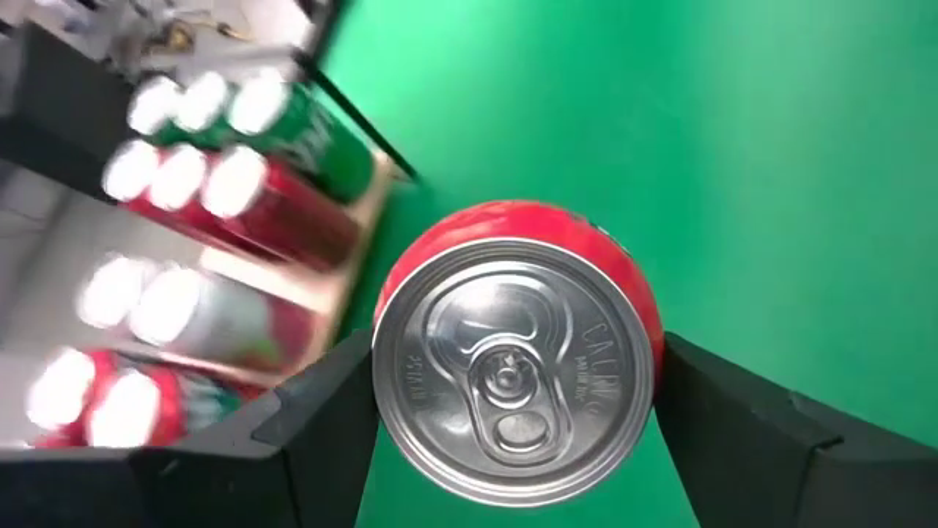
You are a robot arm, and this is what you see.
I'm curious how wide the white-and-red can at x=202, y=316 is.
6 centimetres.
From the white-and-red can at x=202, y=316, how far is the red can at x=74, y=380?
11 centimetres.
Okay, and how long is the white-and-red can at x=202, y=316?
12 centimetres.
